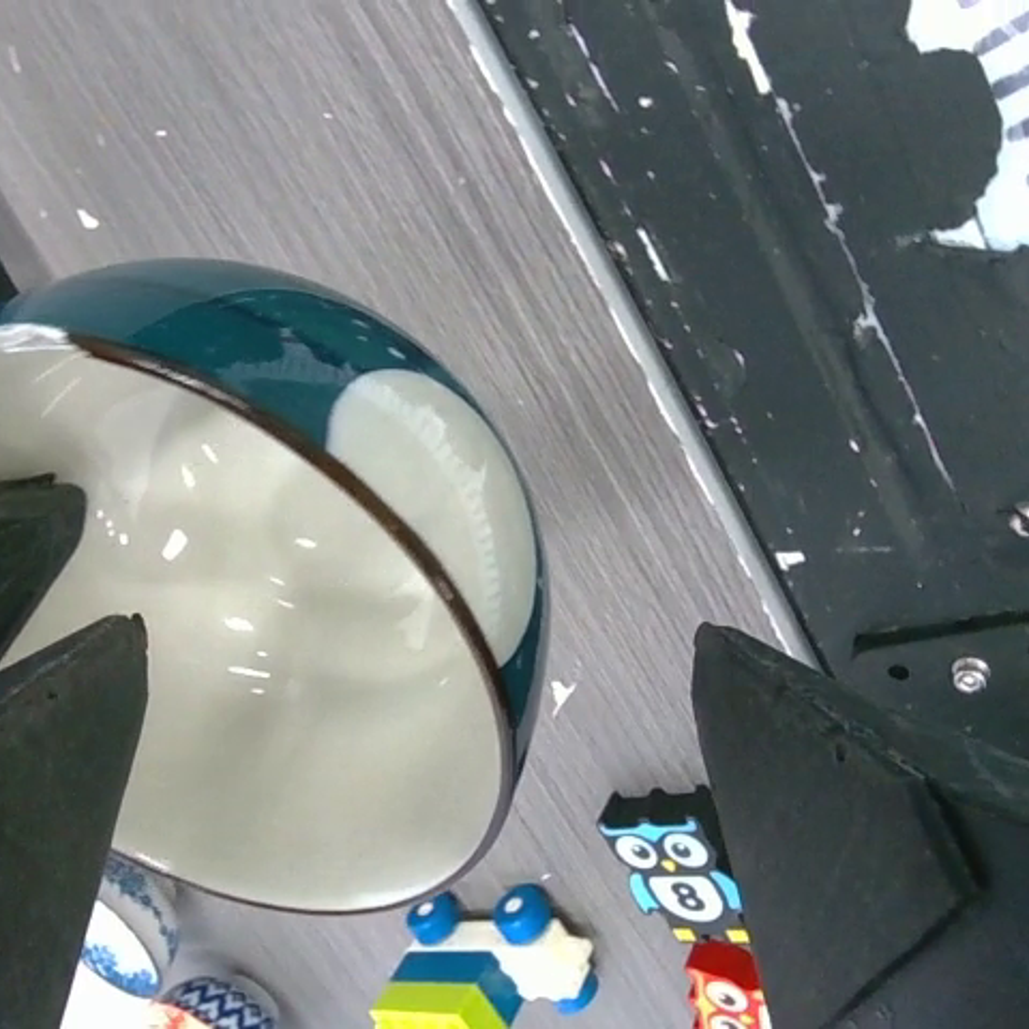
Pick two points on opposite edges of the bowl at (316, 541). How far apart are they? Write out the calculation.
Actual size ≈ 10.6 cm
Opposite edges: (39, 289), (474, 860)
Apparent size = √((474 - 39)² + (860 - 289)²) = 718 px
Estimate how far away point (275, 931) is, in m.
0.631
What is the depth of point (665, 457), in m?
0.307
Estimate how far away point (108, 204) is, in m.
0.378
